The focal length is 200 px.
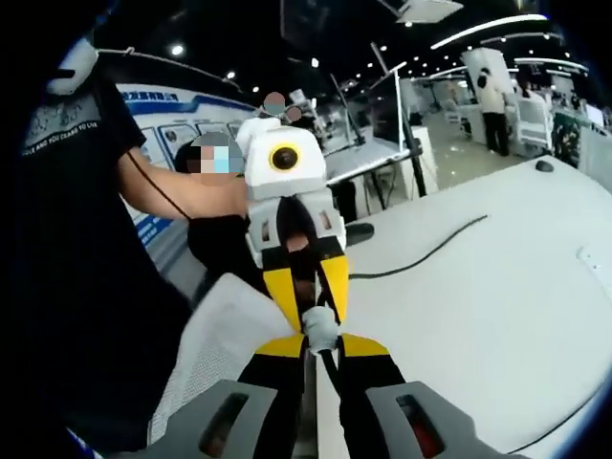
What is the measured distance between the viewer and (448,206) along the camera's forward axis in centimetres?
46.6

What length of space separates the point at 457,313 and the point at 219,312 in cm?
37.0

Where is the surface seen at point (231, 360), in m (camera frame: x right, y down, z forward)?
(-0.125, 0.183, 0.245)

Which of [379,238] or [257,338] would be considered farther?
[379,238]

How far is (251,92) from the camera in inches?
119.55

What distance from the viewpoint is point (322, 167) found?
182 mm

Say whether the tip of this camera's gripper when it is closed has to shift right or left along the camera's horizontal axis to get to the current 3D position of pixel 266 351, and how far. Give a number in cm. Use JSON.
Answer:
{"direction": "left", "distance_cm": 2.8}

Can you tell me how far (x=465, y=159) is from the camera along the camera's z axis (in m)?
2.307

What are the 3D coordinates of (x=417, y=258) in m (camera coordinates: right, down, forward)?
(0.208, 0.042, 0.375)

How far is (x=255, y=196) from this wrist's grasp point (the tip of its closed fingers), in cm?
13.2

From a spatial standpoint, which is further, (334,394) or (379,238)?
(379,238)

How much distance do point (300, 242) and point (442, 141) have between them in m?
4.641

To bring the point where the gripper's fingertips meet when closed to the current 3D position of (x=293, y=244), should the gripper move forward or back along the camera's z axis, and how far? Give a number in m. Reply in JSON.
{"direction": "forward", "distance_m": 0.085}

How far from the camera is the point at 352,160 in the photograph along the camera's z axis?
2.106 feet

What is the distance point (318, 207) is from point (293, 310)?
0.100m

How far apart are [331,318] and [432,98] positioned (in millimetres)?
5408

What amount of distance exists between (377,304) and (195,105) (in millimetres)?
2712

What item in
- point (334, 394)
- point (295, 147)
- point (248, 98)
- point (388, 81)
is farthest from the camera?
point (248, 98)

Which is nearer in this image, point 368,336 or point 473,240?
point 368,336

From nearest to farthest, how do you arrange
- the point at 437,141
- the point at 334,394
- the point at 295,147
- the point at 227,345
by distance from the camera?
the point at 295,147 < the point at 334,394 < the point at 227,345 < the point at 437,141

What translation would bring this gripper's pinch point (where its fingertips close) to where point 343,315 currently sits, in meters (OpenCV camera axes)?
(0.015, -0.011, 0.001)

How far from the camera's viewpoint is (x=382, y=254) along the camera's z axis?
430 mm

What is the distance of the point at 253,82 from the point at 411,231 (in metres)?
4.063

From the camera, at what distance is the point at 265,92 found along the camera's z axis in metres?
3.138

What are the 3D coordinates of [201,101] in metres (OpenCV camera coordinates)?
(-1.463, -1.746, 1.852)

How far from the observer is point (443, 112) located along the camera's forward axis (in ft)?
10.629

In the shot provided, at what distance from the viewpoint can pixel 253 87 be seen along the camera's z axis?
2.988m
